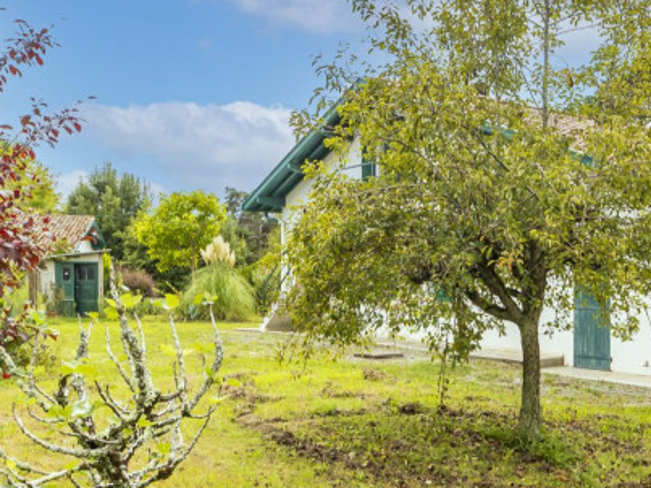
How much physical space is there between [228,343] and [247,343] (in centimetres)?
40

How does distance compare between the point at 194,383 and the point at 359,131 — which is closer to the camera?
the point at 359,131

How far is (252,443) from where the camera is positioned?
809cm

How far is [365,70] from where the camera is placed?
7289 millimetres

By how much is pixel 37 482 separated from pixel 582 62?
6.14m

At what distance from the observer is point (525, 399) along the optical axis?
733 centimetres

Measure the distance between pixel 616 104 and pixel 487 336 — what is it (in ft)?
32.3

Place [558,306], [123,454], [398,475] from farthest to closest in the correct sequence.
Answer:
[558,306], [398,475], [123,454]

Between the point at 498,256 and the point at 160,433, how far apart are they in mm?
4972

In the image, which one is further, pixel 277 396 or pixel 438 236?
pixel 277 396

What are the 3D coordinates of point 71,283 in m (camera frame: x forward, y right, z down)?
(32.34, -8.93, 1.49)

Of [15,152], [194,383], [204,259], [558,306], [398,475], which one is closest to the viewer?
[15,152]

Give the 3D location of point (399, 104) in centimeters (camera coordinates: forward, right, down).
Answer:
(679, 62, -113)

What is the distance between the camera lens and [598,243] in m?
6.20

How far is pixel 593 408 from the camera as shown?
9.57m

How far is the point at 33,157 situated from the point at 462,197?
3.03 metres

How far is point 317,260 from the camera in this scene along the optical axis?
6835 millimetres

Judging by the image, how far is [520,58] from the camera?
7183 mm

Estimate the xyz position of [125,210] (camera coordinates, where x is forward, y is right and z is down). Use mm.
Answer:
(39439, -8627, -1416)

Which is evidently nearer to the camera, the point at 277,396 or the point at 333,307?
the point at 333,307

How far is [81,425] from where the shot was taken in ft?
7.71

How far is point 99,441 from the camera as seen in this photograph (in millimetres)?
2344

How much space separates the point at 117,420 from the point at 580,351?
1282 cm
